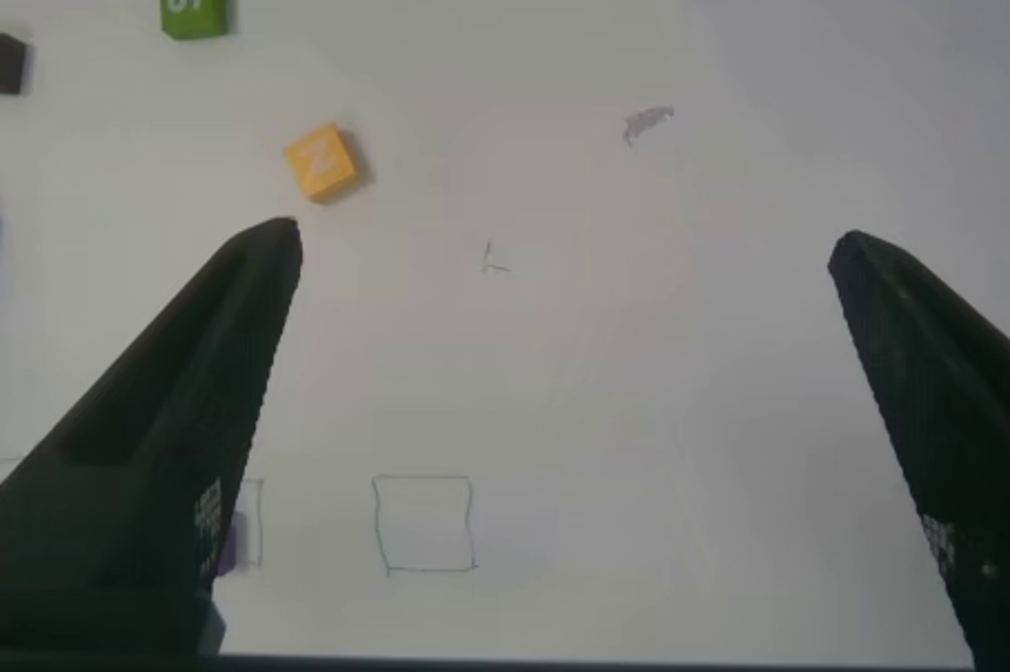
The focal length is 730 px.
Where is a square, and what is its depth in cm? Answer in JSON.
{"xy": [421, 501], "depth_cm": 36.6}
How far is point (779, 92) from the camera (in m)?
0.367
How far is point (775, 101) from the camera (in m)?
0.367
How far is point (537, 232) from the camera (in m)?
0.371
